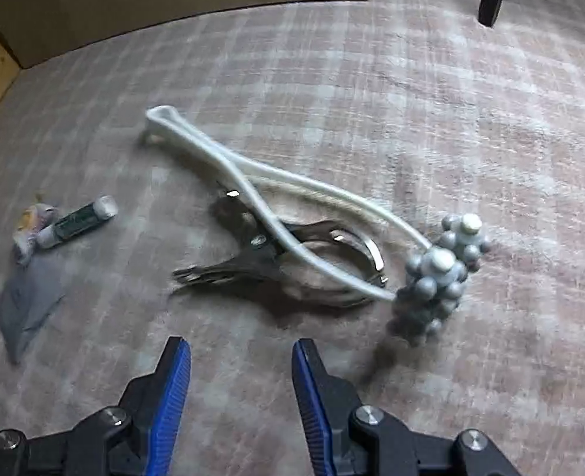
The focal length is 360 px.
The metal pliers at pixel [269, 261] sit 23 centimetres from the camera.
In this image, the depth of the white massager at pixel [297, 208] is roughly 25 centimetres.
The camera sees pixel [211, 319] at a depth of 23 centimetres.
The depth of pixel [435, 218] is 22 centimetres.
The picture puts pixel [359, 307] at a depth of 21 centimetres.
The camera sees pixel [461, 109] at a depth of 25 centimetres.
